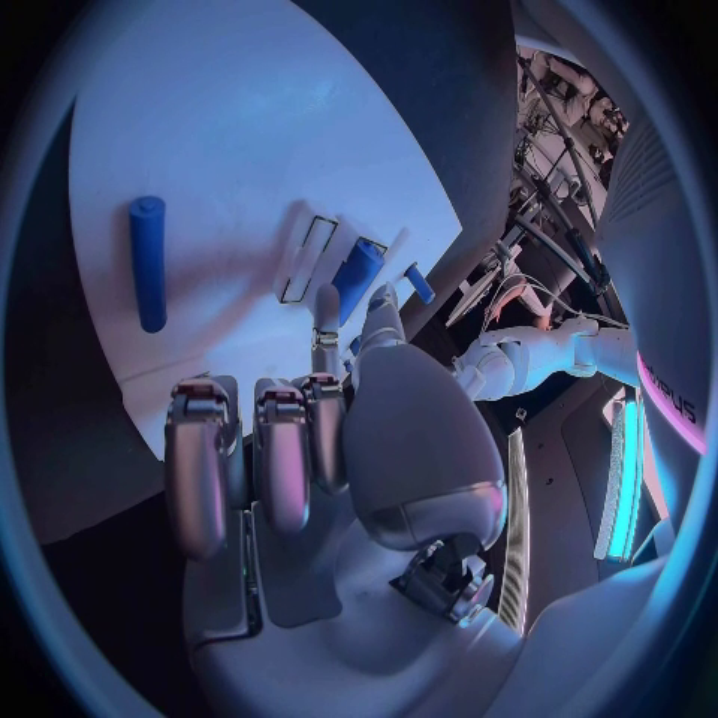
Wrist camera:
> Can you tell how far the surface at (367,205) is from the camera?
0.130 m
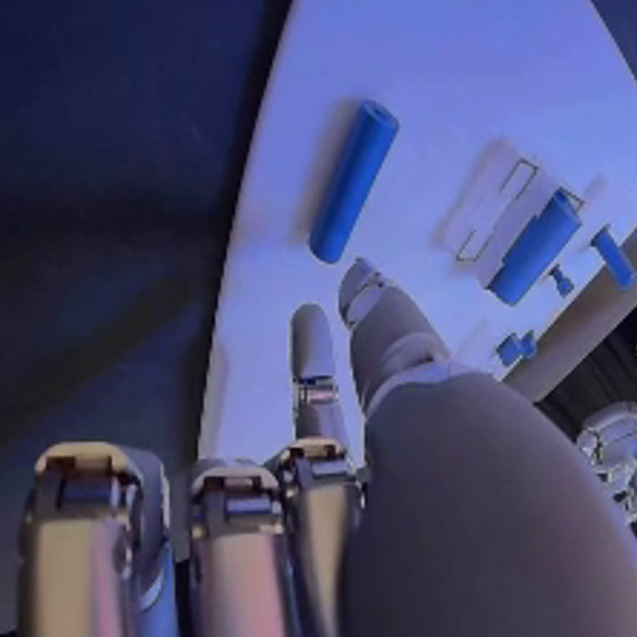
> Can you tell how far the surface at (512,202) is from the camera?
0.182 m
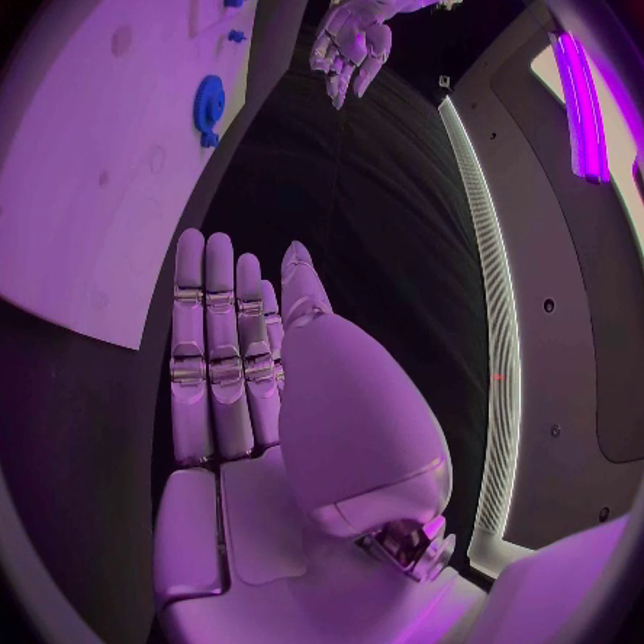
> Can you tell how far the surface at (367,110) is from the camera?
0.999 m
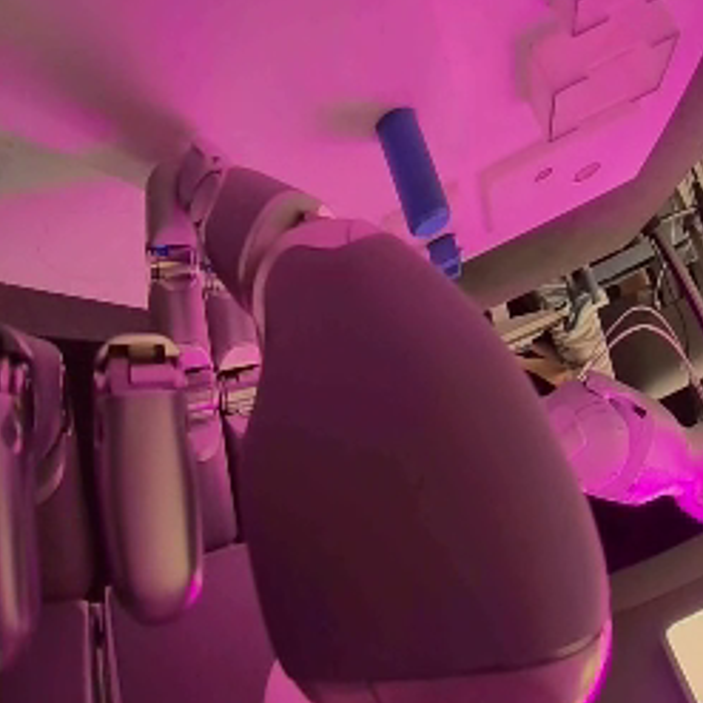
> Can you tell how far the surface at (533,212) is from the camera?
0.302 m
